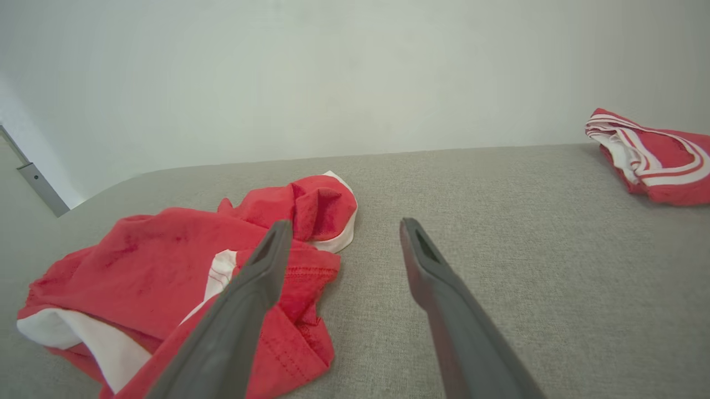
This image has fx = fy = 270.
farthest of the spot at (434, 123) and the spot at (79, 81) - The spot at (79, 81).
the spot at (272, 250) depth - 4 in.
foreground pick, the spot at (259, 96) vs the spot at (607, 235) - The spot at (607, 235).
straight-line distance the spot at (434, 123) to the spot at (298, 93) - 11 in.
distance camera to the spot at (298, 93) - 23 in.
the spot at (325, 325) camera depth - 7 in.
